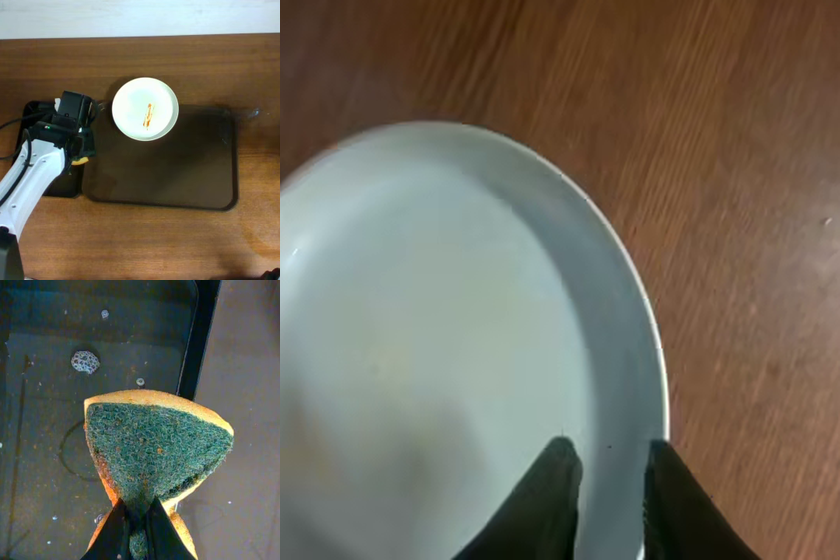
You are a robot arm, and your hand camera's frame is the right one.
Does the clean plate at (393, 358) lie on the left-hand or right-hand side of the gripper?
left
Compute the depth of the clean plate at (393, 358) in camera coordinates.
21.6 cm
